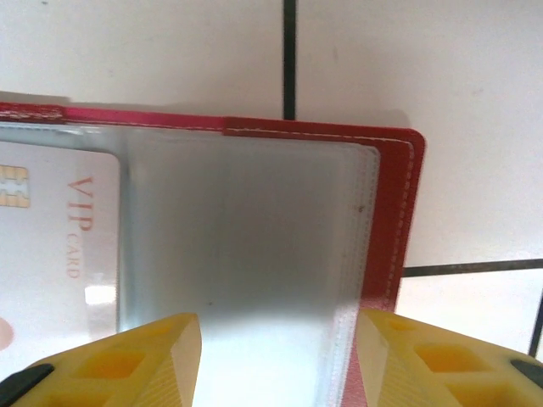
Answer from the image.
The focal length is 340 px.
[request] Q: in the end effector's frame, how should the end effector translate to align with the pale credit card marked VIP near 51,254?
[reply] Left: 6.5 cm / up: 1.8 cm.
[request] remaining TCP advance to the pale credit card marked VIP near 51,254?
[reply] About 1.0 cm.
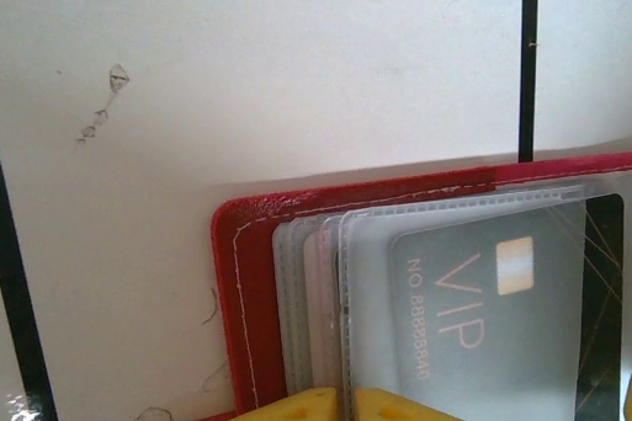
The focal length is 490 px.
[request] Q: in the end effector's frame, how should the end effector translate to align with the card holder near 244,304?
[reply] Left: 1.8 cm / up: 2.1 cm.
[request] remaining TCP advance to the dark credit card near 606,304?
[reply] About 2.3 cm.
